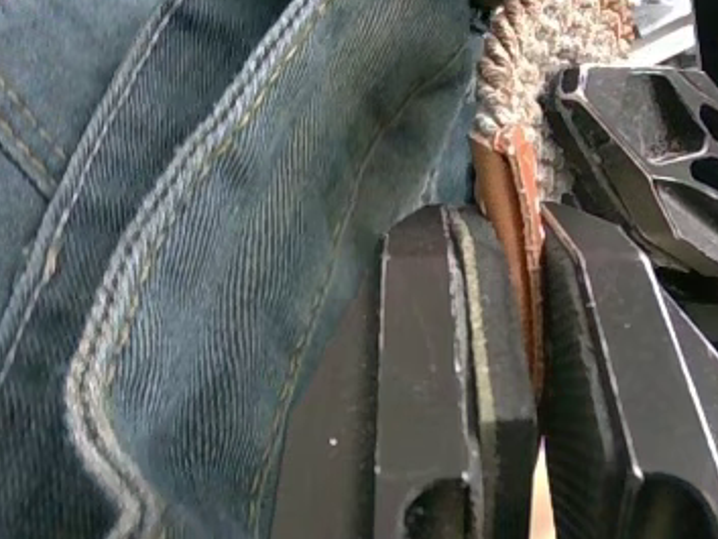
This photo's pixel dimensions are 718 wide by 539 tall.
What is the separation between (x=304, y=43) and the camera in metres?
0.111

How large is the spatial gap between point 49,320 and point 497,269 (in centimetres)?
7.7

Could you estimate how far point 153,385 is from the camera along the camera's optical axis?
4.49 inches

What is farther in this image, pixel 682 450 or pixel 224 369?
pixel 224 369

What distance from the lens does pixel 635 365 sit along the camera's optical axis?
0.065m

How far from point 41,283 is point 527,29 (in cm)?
8.3

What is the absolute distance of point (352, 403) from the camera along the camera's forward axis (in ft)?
0.218

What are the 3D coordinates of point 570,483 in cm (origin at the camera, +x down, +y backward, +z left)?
(1.9, -7.1, -1.9)

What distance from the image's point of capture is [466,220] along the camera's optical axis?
83mm

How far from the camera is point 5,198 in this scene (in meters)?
0.138

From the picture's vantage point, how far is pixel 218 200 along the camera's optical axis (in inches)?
4.54

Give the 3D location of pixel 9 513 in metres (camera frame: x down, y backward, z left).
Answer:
(0.031, -0.111, 0.044)

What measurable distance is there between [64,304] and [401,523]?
86 mm

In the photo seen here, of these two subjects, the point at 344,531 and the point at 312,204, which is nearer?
the point at 344,531

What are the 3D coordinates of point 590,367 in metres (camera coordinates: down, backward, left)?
(0.008, -0.067, -0.019)

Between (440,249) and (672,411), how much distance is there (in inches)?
1.03

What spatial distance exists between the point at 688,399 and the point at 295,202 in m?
0.074

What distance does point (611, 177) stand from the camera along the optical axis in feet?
0.381

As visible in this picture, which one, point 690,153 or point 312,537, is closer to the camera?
point 312,537

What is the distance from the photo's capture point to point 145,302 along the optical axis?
115 mm
